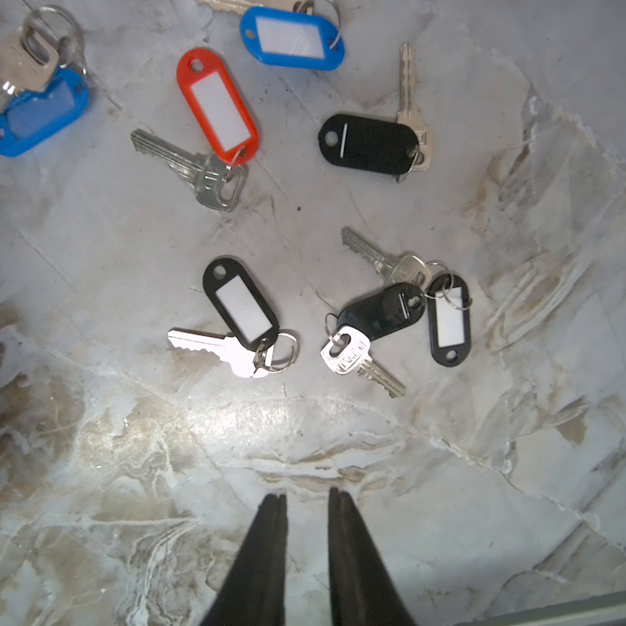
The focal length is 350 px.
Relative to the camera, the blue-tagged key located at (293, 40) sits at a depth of 150 mm.
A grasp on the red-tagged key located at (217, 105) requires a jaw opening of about 22 mm.
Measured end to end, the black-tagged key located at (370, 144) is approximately 48 mm.
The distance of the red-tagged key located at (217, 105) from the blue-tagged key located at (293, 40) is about 41 mm.
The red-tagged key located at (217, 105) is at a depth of 158 mm.
